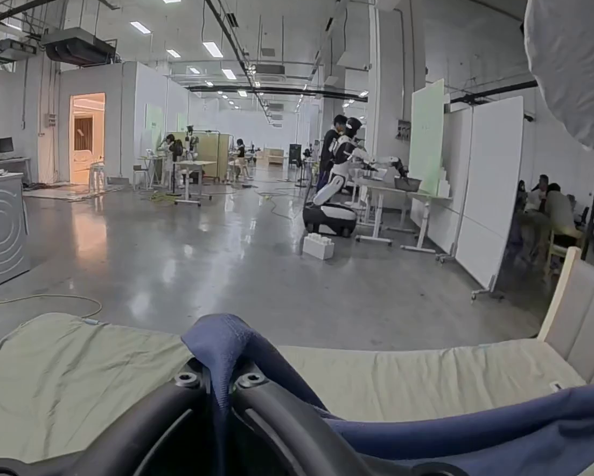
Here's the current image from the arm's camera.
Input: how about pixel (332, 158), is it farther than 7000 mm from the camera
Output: no
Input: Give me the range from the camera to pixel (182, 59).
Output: Close to 654.1 cm.
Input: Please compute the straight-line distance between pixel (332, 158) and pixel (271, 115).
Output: Estimated: 343.1 cm.
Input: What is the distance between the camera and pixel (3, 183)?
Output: Approximately 146.2 cm.
